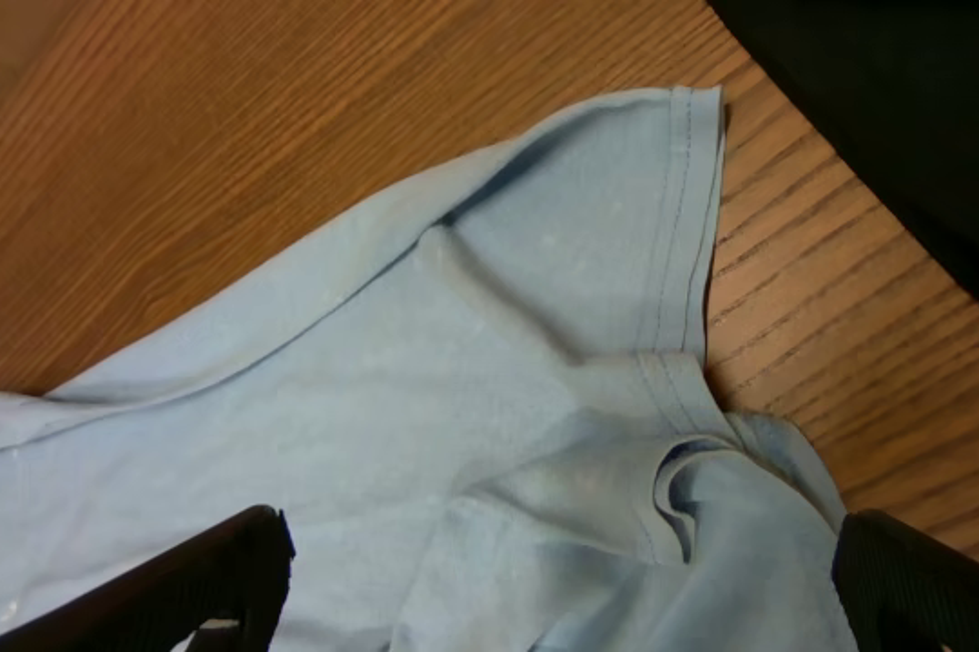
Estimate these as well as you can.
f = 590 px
Q1. would 6 centimetres of forward travel leave the gripper short of the black garment at x=972, y=100
A1. yes

Q2. How should I move — left/right, up/down — so the gripper aims at the black garment at x=972, y=100? Answer in a sentence.
A2. The in-plane displacement between the gripper axis and the black garment at x=972, y=100 amounts to 11.4 centimetres to the right and 6.0 centimetres up.

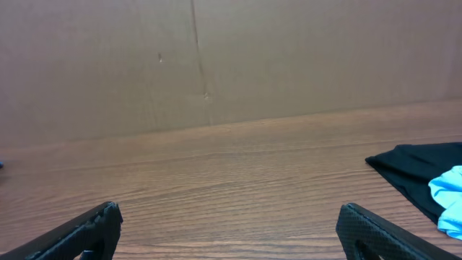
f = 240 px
Q3. would 8 centimetres of forward travel leave the gripper short of the light blue T-shirt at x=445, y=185
A3. yes

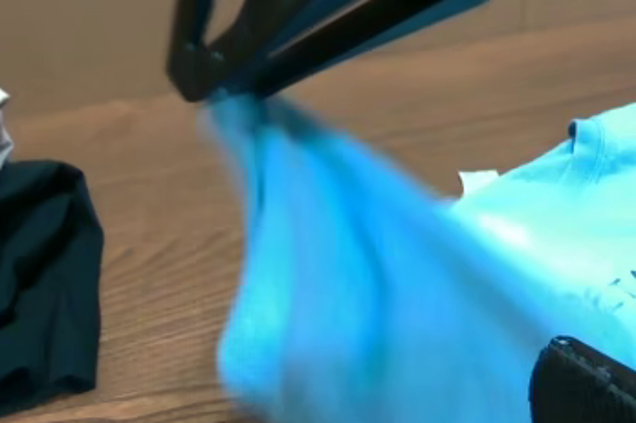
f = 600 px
Q4. would 9 centimetres of forward travel leave the gripper short of the black garment at x=21, y=301
A4. yes

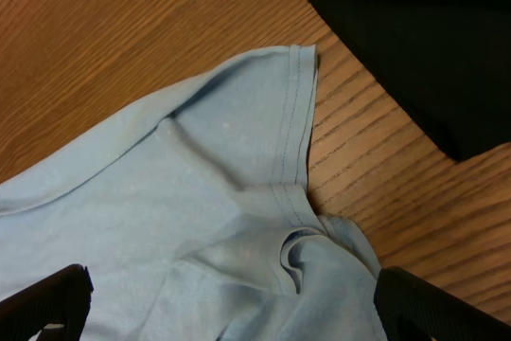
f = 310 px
Q5. would 4.2 centimetres of forward travel leave the gripper short of the black garment at x=447, y=52
A5. yes

